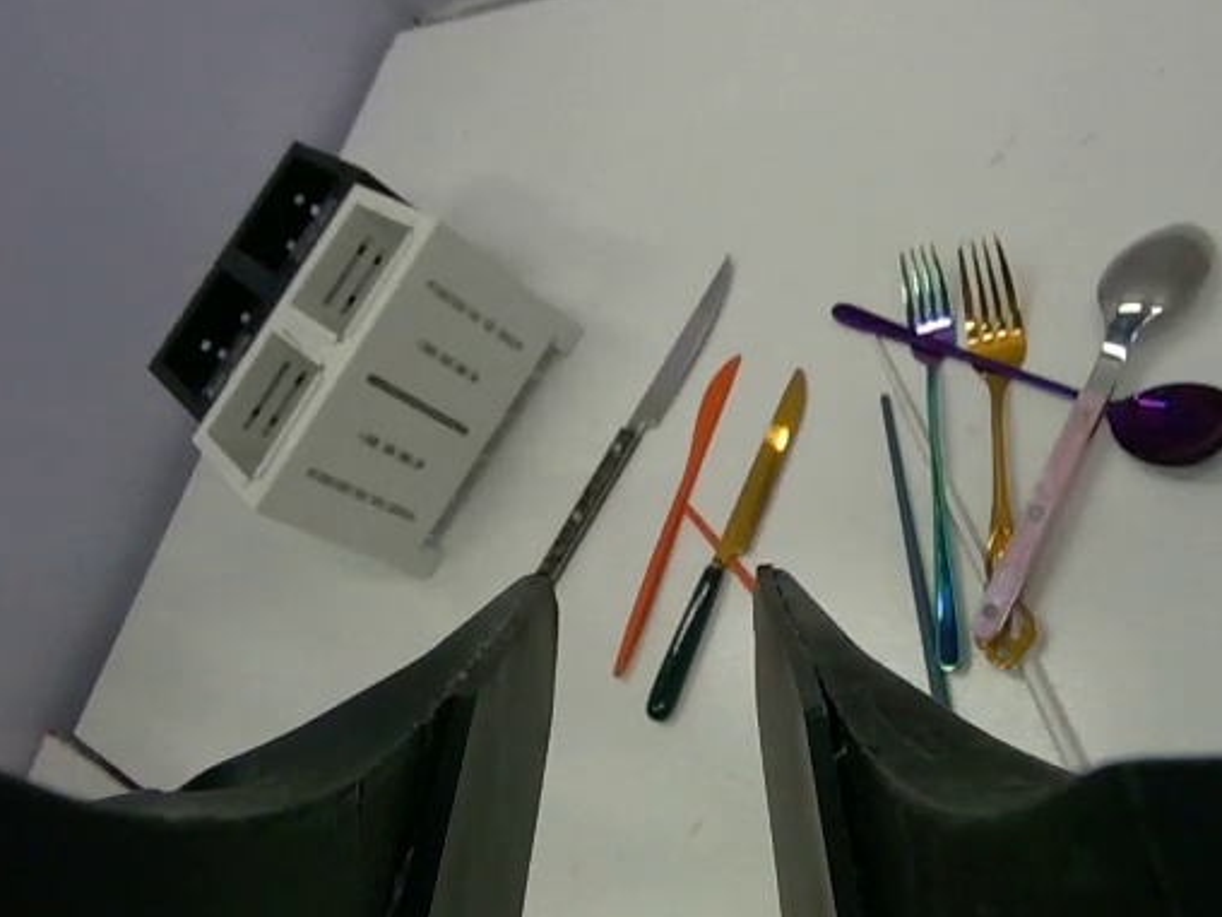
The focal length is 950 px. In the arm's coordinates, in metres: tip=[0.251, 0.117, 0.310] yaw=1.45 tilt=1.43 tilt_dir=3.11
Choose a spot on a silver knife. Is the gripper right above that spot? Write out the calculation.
Silver knife: pixel (669, 379)
Going straight down, the gripper lands at: (1075, 836)
Error right in the image: about -0.175 m
Error up in the image: about 0.270 m
Image right, in the arm's axes = (cos(yaw), sin(yaw)) = (cos(1.45), sin(1.45)) = (0.121, 0.993)
Image up, in the arm's axes = (-sin(yaw), cos(yaw)) = (-0.993, 0.121)
Move = error right * image right + error up * image up = -0.175 * (0.121, 0.993) + 0.270 * (-0.993, 0.121) = (-0.289, -0.141) m
New position = tip + move = (0.251, 0.117) + (-0.289, -0.141) = (-0.038, -0.024) m
Distance to move = sqrt((-0.289)^2 + (-0.141)^2) = 0.322 m
Lined up (within 0.02 m)? 0.322 >= 0.02, so no
